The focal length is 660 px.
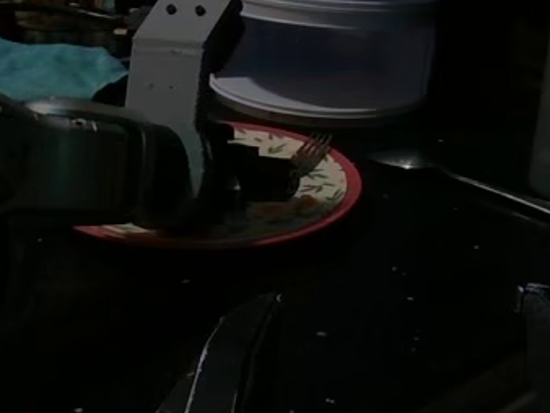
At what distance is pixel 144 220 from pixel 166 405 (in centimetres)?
27.2

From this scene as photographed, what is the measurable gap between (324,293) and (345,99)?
290 millimetres

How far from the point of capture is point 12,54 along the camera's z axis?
0.682 meters

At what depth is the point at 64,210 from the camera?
0.294 metres

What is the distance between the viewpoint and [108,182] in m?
0.304

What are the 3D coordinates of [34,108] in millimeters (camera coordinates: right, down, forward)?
(-103, -43, 295)

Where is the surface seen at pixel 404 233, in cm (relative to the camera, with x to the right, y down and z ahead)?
(8.6, 1.7, 42.7)

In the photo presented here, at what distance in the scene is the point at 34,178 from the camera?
11.14 inches

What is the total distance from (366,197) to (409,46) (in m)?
0.212

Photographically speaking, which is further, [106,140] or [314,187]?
[314,187]

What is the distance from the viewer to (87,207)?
0.298 m

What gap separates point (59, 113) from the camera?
0.973 feet

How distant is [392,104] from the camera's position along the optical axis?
2.012ft

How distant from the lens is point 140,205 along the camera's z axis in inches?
13.02

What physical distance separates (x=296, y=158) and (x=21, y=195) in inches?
9.46

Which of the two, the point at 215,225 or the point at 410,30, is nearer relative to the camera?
the point at 215,225

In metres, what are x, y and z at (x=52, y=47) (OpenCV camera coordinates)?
(-0.227, -0.164, 0.705)

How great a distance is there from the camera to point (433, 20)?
0.614 m

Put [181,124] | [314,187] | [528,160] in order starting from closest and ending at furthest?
[181,124]
[314,187]
[528,160]

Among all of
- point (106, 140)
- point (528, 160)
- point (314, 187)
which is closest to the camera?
point (106, 140)

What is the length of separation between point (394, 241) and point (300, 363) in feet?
0.450

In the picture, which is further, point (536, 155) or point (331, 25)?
point (331, 25)

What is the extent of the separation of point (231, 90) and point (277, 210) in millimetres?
248
